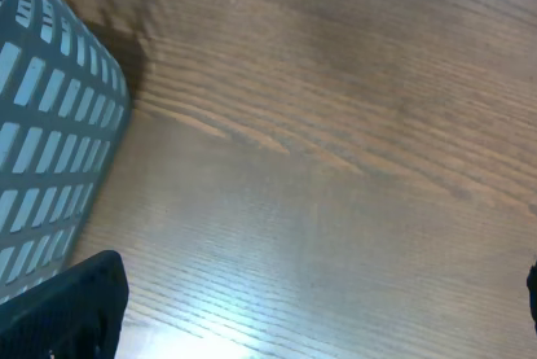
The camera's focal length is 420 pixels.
From the fingertips, how far forward (along the gripper axis) is the grey basket @ (17, 93)? Answer in a sentence.
The grey basket @ (17, 93) lies ahead of the gripper tips, along the gripper axis, by 12.1 centimetres.
Is the grey basket @ (17, 93) leftwards compared to the claw?
yes
